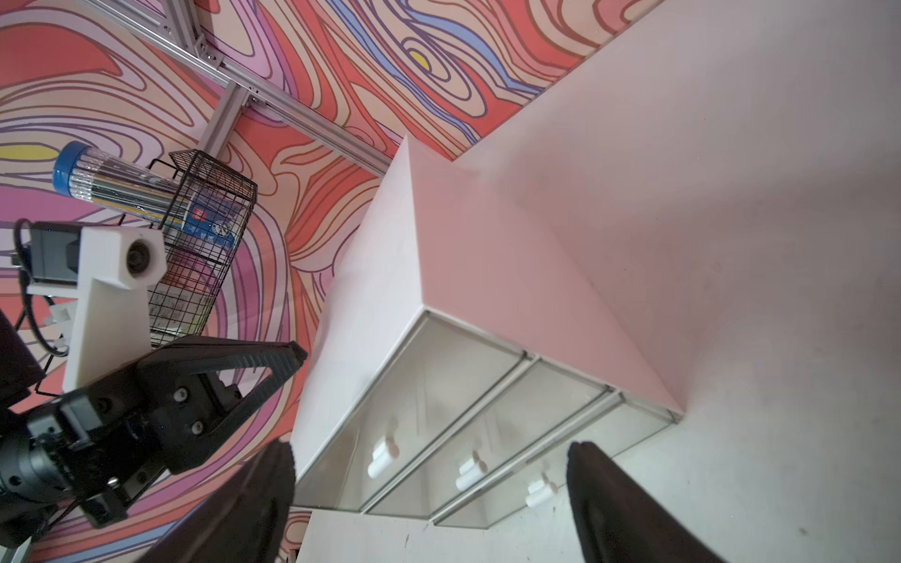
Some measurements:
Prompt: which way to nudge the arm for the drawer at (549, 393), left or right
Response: right

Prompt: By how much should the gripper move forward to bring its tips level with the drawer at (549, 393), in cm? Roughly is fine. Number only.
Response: 3

